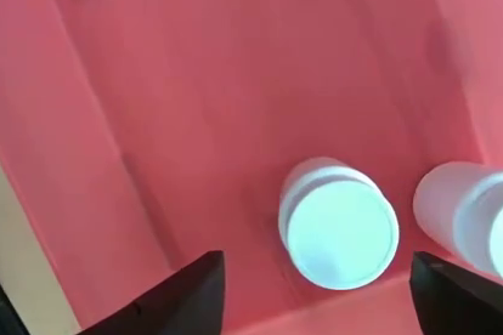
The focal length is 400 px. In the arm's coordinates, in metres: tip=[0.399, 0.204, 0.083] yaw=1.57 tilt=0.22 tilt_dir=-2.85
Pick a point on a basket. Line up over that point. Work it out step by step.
Basket: at (109, 113)
Where the gripper would land: (322, 246)
Error right in the picture ≈ -0.102 m
Error up in the picture ≈ 0.046 m
Picture right, in the arm's axes = (cos(yaw), sin(yaw)) = (cos(1.57), sin(1.57)) = (0.001, 1.000)
Picture up, in the arm's axes = (-sin(yaw), cos(yaw)) = (-1.000, 0.001)
Move = error right * picture right + error up * picture up = -0.102 * (0.001, 1.000) + 0.046 * (-1.000, 0.001) = (-0.046, -0.102) m
New position = tip + move = (0.399, 0.204) + (-0.046, -0.102) = (0.353, 0.102) m
Length of the move = sqrt((-0.046)^2 + (-0.102)^2) = 0.112 m
Lined up before the move (within 0.02 m)? 0.112 >= 0.02, so no
